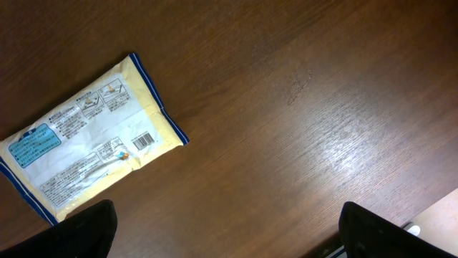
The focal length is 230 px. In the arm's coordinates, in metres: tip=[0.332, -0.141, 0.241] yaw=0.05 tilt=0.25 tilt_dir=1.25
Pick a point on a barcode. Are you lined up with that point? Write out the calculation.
Barcode: pixel (145, 140)
Where the gripper would land: (211, 119)
Error right in the picture ≈ -0.089 m
Error up in the picture ≈ -0.022 m
Picture right, in the arm's axes = (cos(yaw), sin(yaw)) = (cos(0.05), sin(0.05)) = (0.999, 0.050)
Picture up, in the arm's axes = (-sin(yaw), cos(yaw)) = (-0.050, 0.999)
Move = error right × picture right + error up × picture up = -0.089 × (0.999, 0.050) + (-0.022) × (-0.050, 0.999) = (-0.088, -0.026) m
Target = tip + move = (0.332, -0.141) + (-0.088, -0.026) = (0.244, -0.167) m
Distance to move = √((-0.088)² + (-0.026)²) = 0.092 m
Lined up (within 0.02 m)? 0.092 ≥ 0.02, so no
